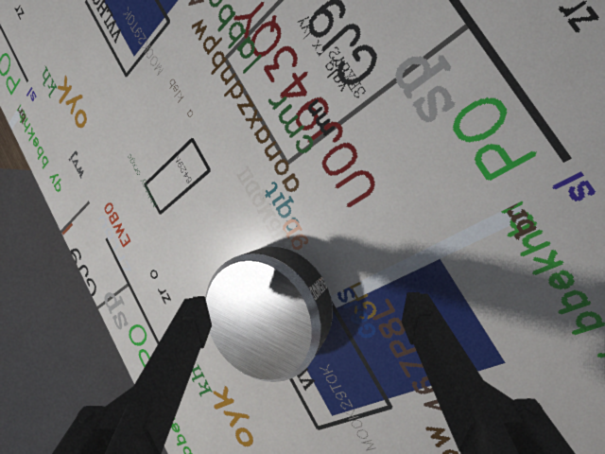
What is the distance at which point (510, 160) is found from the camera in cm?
15.0

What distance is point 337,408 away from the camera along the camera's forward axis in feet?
0.668

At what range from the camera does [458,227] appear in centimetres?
16.3

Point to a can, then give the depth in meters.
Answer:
[268, 312], 0.175 meters

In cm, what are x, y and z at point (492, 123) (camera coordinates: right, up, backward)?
(10.1, 5.5, -15.2)

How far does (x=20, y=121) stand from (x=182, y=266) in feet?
0.848

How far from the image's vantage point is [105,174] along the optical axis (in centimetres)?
26.7

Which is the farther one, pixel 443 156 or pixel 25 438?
pixel 25 438

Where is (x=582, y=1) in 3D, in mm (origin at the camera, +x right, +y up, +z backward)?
(132, 106, -133)

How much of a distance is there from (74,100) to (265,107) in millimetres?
208

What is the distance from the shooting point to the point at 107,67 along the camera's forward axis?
0.823 ft

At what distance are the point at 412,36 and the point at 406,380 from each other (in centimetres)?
20.8

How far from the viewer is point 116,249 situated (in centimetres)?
27.2

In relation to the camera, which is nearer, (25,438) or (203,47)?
(203,47)

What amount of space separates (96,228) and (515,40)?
0.352 metres

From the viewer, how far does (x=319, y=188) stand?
0.191 m

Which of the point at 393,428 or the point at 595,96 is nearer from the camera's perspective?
the point at 595,96

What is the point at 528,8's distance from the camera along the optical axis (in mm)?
141
